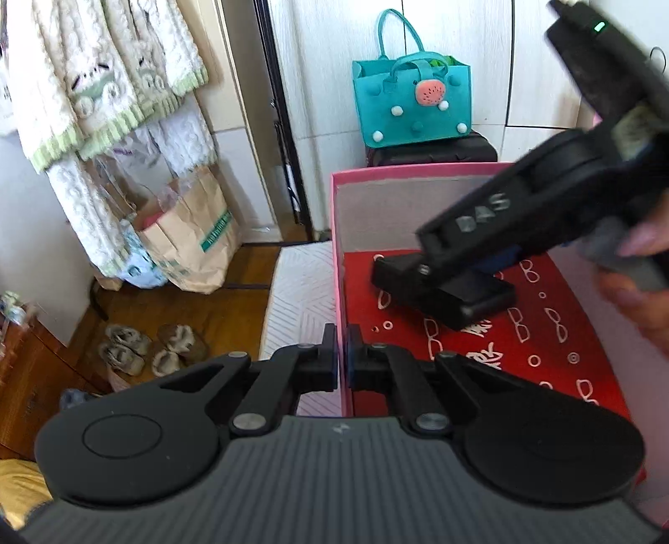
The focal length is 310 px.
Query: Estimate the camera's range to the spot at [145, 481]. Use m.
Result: About 0.037 m.
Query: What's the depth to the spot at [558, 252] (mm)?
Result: About 234 mm.
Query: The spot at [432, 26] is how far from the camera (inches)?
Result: About 26.5 in.
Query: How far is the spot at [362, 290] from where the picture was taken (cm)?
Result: About 24.3 cm.
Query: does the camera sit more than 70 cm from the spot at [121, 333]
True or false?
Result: True.
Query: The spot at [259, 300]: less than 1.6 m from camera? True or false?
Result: True.
